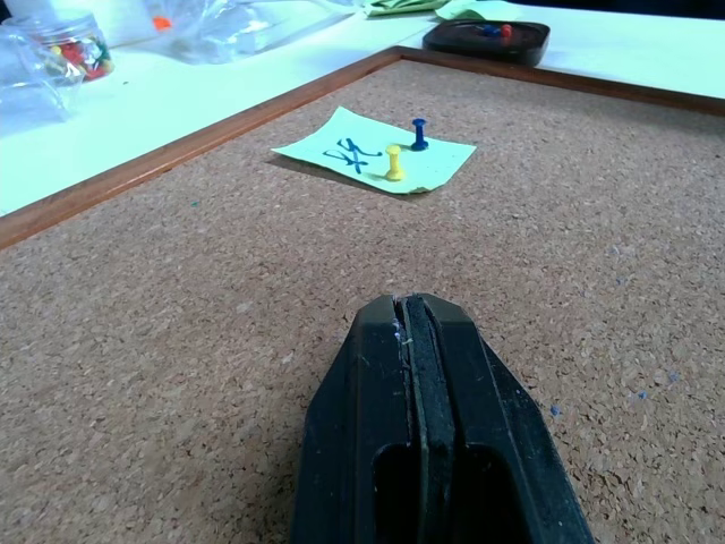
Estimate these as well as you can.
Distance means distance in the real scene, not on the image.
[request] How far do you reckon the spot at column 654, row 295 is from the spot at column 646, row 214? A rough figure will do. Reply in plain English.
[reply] 4 cm
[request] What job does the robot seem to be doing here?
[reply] It seems to be pinning a paper note to a cork board with push pins.
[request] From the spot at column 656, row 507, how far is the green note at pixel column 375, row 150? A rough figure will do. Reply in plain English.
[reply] ~16 cm
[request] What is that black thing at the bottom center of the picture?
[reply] The gripper's closed jaws
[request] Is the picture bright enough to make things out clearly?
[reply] Yes, it's well lit
